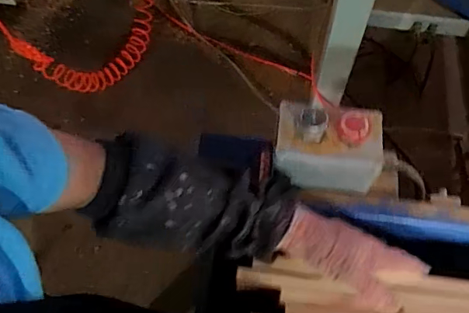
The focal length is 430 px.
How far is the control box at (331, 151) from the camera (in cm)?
52.8
